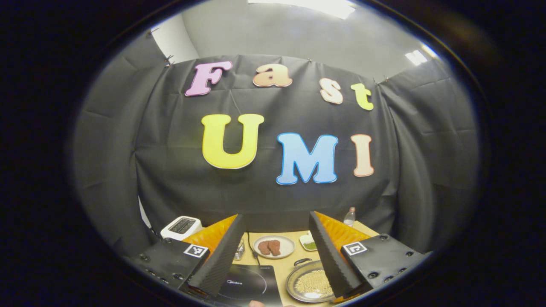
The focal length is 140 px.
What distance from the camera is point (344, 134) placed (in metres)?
0.782

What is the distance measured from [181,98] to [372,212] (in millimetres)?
1690

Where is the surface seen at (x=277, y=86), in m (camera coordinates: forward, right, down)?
(0.764, 0.034, -0.499)

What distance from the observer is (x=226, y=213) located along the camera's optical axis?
0.702m

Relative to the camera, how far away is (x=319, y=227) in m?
0.107

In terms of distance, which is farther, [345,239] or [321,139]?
[321,139]

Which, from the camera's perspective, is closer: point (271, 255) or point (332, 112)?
point (271, 255)

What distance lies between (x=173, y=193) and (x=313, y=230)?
33.72 inches

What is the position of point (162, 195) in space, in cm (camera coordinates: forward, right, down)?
(62.9, -70.5, 29.3)

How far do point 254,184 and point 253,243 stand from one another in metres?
0.374

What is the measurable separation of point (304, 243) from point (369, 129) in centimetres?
96.5

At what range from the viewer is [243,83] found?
0.743 m

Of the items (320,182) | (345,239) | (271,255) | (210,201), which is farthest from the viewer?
(320,182)

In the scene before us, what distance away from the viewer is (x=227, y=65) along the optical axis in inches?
29.06

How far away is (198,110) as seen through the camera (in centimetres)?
69.3

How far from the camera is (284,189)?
2.434 ft

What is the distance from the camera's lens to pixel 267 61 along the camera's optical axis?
78.2cm

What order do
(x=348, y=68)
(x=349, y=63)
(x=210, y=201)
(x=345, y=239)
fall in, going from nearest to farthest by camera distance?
1. (x=345, y=239)
2. (x=210, y=201)
3. (x=348, y=68)
4. (x=349, y=63)

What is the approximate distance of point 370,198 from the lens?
0.780 m

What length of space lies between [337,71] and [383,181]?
1.096 meters

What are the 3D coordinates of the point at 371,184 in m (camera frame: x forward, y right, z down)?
(0.785, 0.734, 0.246)

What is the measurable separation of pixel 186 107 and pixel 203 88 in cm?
18.3

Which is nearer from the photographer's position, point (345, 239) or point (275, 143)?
point (345, 239)
